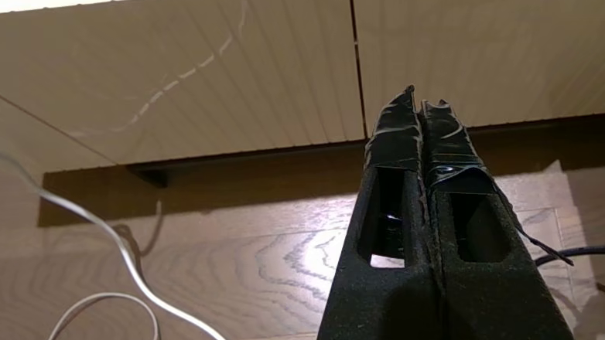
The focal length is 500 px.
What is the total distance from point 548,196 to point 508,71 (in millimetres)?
303

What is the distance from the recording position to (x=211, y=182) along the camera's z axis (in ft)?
2.545

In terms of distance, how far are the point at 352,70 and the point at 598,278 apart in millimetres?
468

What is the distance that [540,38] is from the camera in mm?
400

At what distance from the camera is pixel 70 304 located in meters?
0.790

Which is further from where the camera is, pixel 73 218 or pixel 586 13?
pixel 73 218

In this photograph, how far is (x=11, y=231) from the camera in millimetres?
841

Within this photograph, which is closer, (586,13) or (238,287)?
(586,13)

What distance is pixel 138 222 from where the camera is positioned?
30.99 inches

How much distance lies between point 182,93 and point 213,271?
34.7cm

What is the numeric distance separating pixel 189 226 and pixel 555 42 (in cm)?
55.4

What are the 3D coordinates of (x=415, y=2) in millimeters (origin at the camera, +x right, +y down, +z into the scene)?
(78, -118, 347)

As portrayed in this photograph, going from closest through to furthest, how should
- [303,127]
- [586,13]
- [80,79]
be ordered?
[586,13] → [80,79] → [303,127]

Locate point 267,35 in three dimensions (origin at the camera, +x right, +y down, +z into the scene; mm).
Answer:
(-26, -100, 381)

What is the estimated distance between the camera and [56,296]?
798 millimetres

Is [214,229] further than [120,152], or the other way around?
[214,229]

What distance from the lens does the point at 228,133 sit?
0.574 meters

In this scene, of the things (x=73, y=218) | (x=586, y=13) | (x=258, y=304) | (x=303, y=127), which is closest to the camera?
(x=586, y=13)

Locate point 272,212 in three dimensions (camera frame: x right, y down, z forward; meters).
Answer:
(-0.042, 0.059, 0.749)

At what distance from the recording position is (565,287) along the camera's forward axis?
0.656 m

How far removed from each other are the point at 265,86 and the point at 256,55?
2.37 inches

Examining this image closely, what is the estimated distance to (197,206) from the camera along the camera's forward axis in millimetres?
772

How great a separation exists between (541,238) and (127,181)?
1.986ft
